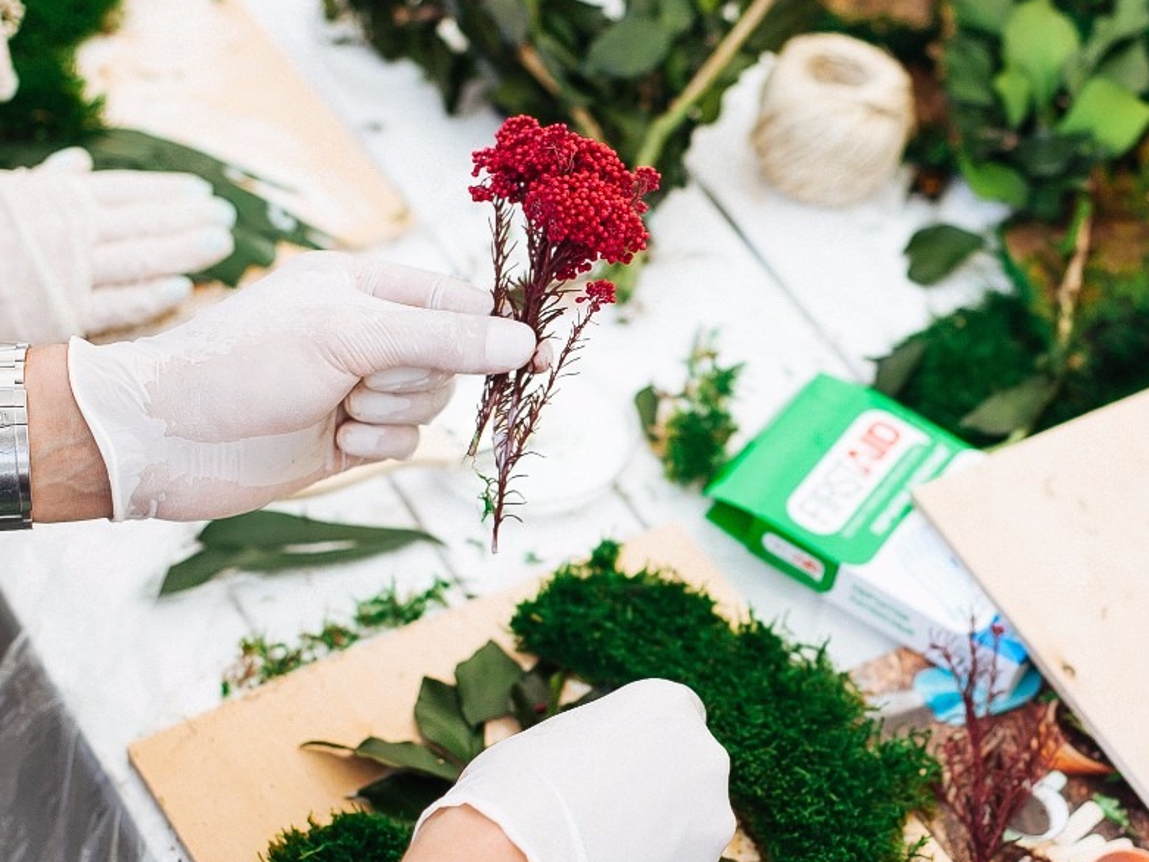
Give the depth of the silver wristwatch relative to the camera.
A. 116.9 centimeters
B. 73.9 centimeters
B
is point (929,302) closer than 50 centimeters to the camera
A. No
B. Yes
A
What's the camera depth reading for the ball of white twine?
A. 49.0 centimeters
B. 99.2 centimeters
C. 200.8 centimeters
B
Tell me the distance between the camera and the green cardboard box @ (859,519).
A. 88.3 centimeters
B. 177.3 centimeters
A
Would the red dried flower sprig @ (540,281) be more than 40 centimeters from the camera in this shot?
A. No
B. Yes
B
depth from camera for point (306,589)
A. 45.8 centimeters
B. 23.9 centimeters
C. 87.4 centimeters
C
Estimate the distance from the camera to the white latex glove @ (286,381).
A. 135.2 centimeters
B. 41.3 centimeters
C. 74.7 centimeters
C
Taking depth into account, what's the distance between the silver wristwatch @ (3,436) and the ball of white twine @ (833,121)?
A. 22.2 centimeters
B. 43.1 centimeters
B
